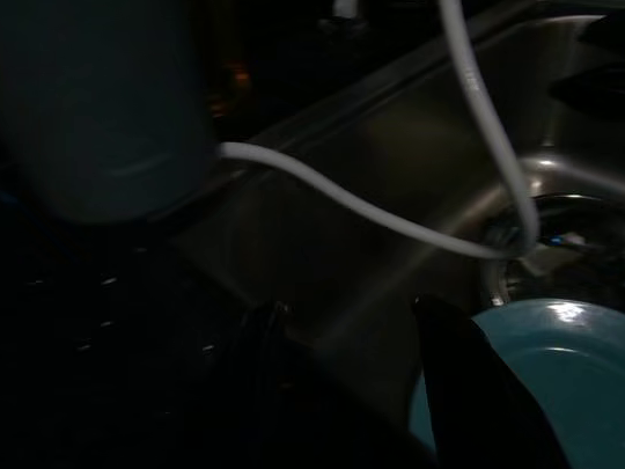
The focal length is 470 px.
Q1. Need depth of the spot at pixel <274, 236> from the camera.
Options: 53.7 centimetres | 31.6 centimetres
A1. 31.6 centimetres

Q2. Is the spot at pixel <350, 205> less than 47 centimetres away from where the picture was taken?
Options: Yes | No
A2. Yes

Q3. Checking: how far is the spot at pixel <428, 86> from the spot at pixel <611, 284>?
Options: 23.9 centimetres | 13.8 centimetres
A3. 23.9 centimetres

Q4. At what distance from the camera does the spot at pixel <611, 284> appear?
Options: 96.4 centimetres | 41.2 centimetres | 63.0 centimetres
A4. 41.2 centimetres

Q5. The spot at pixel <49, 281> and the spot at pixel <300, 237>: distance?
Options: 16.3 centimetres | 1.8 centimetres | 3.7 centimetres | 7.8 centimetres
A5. 16.3 centimetres

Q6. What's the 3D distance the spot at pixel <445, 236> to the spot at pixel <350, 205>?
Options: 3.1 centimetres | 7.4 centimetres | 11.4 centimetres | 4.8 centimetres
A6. 7.4 centimetres

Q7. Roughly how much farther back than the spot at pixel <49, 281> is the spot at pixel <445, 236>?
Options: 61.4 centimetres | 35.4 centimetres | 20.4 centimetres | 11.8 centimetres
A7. 11.8 centimetres

